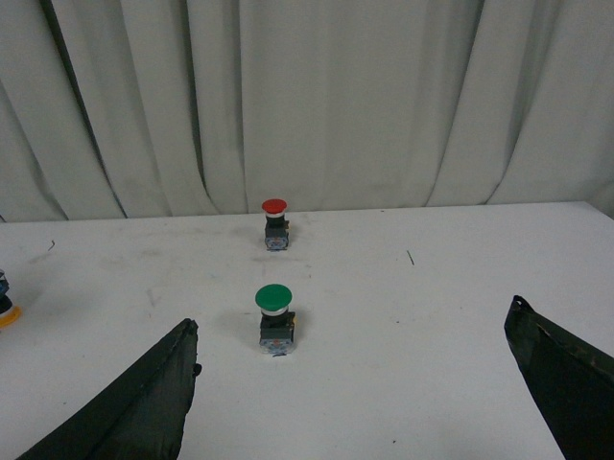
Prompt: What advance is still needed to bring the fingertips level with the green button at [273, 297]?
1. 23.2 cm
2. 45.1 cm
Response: 1

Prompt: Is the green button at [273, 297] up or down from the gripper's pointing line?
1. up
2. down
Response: 2

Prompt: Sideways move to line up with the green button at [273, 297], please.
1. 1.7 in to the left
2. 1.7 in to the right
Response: 1

